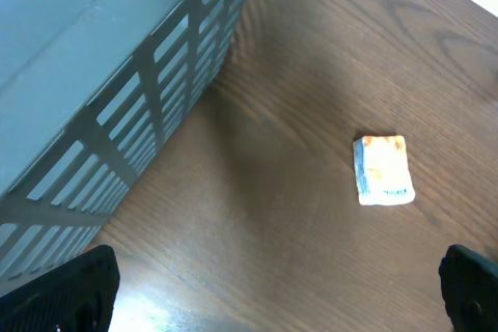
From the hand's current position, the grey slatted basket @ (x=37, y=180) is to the left.
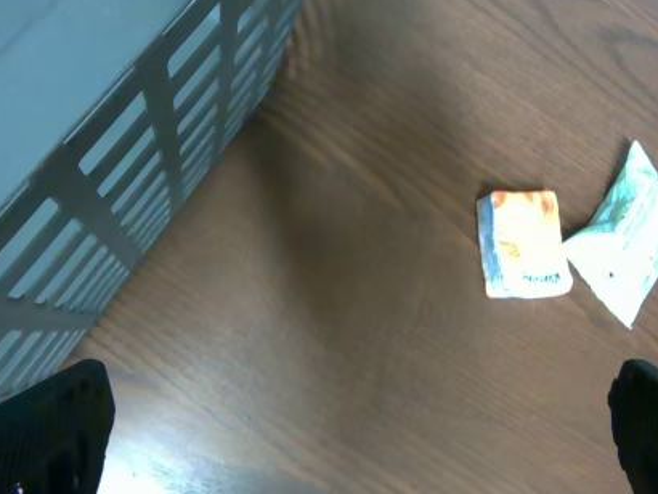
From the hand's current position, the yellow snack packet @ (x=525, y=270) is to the right.
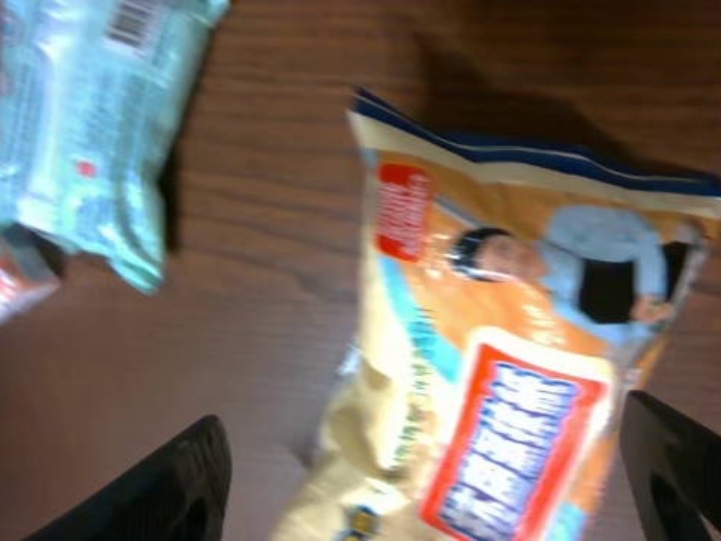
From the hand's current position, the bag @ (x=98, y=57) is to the left.
